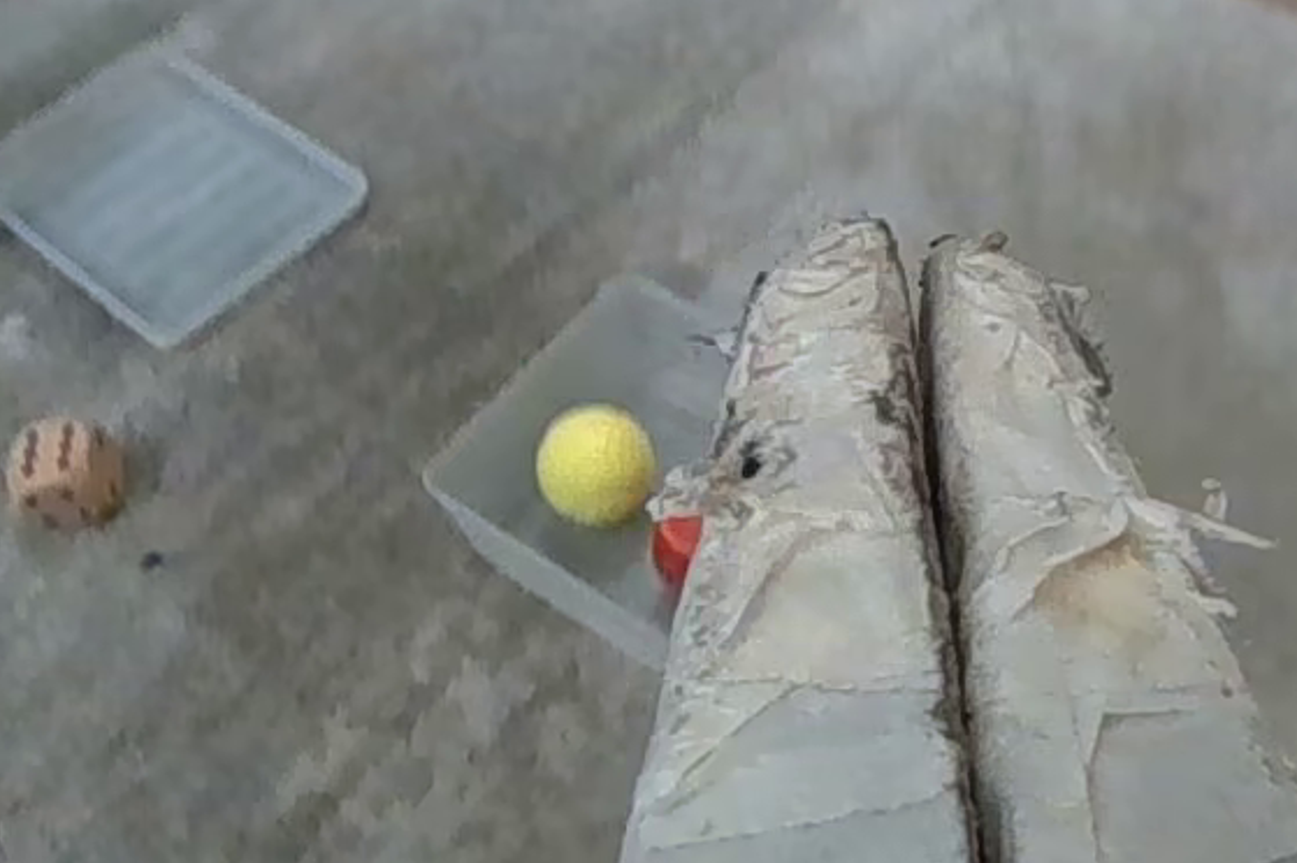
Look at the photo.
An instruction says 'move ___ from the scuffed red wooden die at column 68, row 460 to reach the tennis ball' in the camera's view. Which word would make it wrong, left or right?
left
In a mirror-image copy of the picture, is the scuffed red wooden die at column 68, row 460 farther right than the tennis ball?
yes
